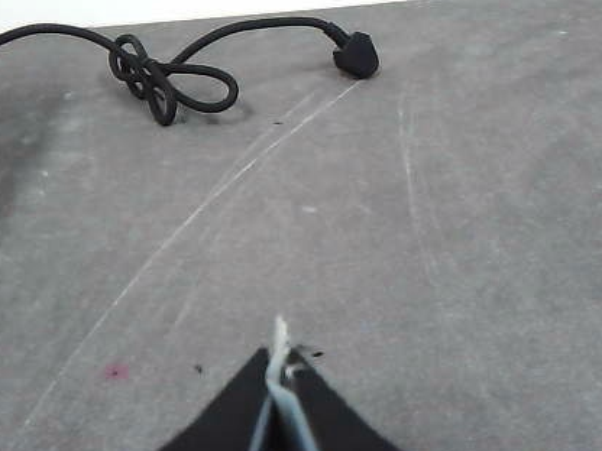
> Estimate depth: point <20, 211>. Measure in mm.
398
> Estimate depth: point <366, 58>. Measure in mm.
553
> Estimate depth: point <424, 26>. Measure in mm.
662
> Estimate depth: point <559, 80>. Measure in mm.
531
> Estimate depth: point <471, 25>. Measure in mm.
654
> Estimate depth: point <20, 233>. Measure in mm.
377
